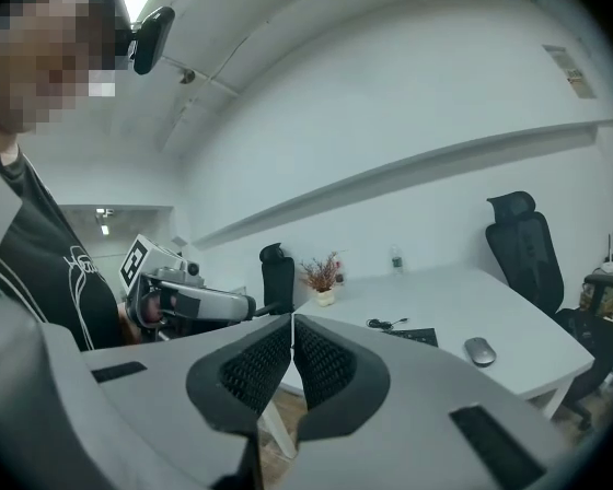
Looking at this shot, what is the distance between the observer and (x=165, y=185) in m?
1.995

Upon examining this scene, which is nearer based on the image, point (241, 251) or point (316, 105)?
point (316, 105)

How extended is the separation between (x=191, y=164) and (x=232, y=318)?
290.9 cm

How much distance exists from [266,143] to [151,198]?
77.62 inches

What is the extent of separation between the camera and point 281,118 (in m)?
1.240

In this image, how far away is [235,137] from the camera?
153.8cm

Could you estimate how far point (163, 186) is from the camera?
6.441ft

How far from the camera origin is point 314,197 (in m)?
1.356

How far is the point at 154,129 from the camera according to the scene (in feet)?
5.126

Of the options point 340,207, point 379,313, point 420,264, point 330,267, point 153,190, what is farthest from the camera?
point 153,190

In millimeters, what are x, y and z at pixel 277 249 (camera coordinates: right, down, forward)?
(-256, 45, 1455)

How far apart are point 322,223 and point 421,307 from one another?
94.5cm

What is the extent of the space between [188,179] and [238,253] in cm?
153.2

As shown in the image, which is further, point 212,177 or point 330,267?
point 212,177

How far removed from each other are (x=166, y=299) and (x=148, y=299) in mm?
27

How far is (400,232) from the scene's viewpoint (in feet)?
3.530

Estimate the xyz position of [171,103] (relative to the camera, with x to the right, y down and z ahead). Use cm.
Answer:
(-171.1, -181.8, 130.4)

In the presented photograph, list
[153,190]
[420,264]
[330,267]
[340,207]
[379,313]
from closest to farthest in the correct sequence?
[379,313], [330,267], [420,264], [340,207], [153,190]

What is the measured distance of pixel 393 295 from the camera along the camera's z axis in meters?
0.771

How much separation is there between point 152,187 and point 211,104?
1.488 m

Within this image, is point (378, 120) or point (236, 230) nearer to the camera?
point (378, 120)

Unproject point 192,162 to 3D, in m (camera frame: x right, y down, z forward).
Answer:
(-1.756, -1.273, 2.054)

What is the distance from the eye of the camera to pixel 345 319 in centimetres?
66.1
